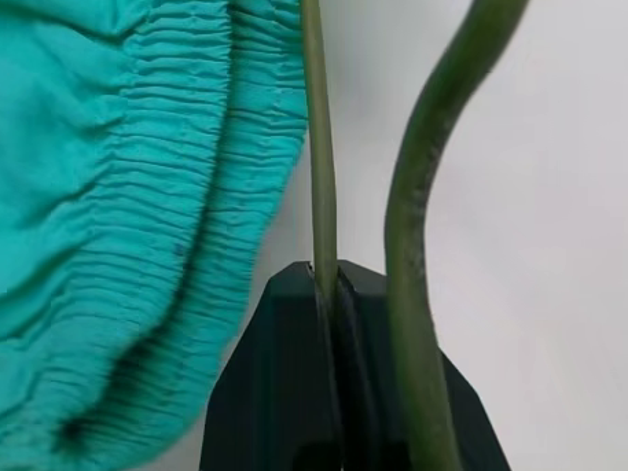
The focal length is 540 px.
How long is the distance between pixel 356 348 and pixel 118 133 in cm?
6.2

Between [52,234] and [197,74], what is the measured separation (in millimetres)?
40

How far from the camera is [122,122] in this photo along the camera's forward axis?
10.0 cm

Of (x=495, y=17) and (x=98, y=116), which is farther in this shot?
(x=98, y=116)

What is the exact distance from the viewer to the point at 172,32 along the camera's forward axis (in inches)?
3.98

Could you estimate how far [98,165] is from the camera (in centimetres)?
9.9

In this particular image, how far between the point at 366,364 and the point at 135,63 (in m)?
0.07

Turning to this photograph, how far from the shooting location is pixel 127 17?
10.2 cm

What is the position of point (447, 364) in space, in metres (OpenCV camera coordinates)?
(0.017, 0.017, 0.072)

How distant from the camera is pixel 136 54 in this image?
0.332 feet

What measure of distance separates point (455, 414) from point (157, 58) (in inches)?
3.15

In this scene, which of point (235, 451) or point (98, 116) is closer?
point (235, 451)

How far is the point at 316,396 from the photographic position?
0.206 ft

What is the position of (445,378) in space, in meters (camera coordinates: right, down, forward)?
(0.017, 0.018, 0.071)

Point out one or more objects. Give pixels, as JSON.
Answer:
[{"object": "shorts", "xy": [8, 173]}, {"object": "wire hanger", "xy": [315, 103]}]

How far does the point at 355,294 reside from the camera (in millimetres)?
75

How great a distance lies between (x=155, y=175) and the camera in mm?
97
